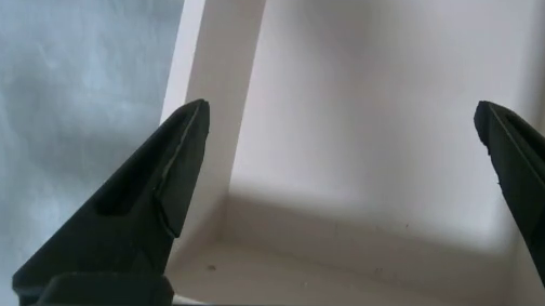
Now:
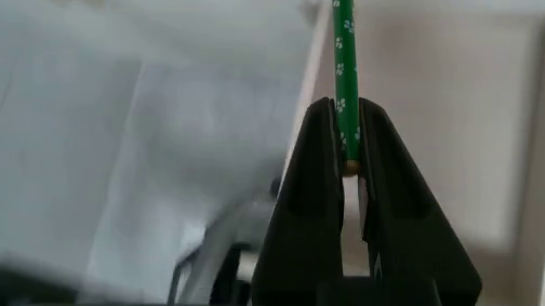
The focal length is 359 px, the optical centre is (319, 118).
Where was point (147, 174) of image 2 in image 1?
[11, 143]
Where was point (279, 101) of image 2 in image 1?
hidden
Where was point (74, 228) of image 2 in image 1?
out of view
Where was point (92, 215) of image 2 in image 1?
out of view
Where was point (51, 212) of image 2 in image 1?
out of view
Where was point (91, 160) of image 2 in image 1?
out of view
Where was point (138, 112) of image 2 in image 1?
out of view
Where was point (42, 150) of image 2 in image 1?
out of view
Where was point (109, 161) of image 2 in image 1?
out of view
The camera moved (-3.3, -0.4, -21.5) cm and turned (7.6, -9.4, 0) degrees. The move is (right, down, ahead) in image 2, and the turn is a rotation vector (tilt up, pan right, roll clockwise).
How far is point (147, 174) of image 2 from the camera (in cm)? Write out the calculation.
Match in image 1: (11, 143)
Lens distortion: small
Without the rotation = (11, 143) rotated by (-7.6, 9.4, 0) degrees = (97, 186)
Shift in x = 97 − 147 = -50 px
Pixels from centre = 97 − 319 = -222 px
Depth = (focal length × move right − pixels from centre × move ahead) / shift = (359 × (-3.3) − (-222) × (-21.5)) / (-50) = (-1184.7 − 4773) / (-50) = -5957.7 / (-50) = 119.2 cm
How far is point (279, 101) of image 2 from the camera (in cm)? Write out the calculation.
Match in image 1: hidden, so can't triangulate
Estimated depth ≈ 106.9 cm
